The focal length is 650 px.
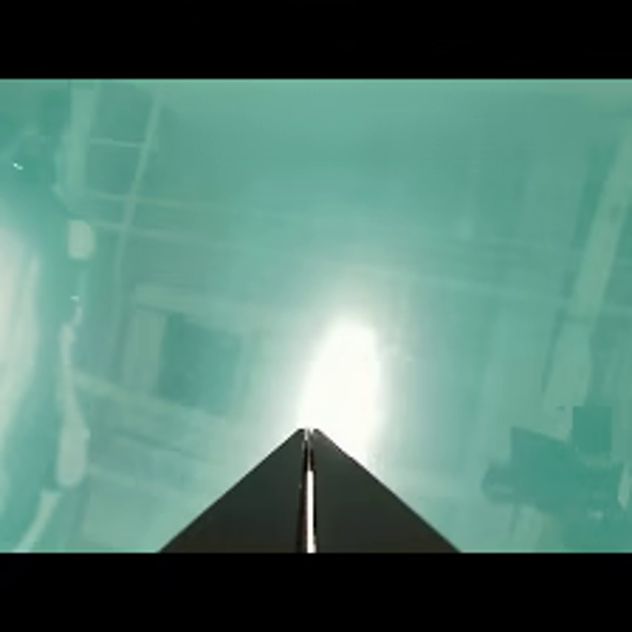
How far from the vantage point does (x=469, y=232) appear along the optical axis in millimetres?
355

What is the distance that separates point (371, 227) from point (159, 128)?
0.509 feet

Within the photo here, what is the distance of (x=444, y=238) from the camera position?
0.356 meters

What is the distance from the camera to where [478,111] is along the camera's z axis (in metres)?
0.352

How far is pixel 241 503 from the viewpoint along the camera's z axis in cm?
12.1

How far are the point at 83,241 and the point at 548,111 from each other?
0.940ft

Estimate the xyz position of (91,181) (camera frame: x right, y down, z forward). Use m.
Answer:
(-0.121, -0.112, 0.427)

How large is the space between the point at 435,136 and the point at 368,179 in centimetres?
4.3

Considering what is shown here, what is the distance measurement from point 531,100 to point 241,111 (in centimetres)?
16.6

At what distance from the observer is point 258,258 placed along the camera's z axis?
387 mm

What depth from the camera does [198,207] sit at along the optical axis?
1.310 feet

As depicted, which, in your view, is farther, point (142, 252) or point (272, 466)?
point (142, 252)

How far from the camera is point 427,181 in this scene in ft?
1.179

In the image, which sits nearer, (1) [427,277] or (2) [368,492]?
(2) [368,492]

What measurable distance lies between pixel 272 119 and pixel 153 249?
10.8 centimetres

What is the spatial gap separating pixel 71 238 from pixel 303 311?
0.166 meters

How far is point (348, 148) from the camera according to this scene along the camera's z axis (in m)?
0.374

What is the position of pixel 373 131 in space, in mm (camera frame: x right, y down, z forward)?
(57, -126, 369)

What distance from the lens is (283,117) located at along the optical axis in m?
0.388

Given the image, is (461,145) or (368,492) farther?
(461,145)

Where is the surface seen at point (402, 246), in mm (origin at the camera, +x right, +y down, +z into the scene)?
(71, -58, 362)
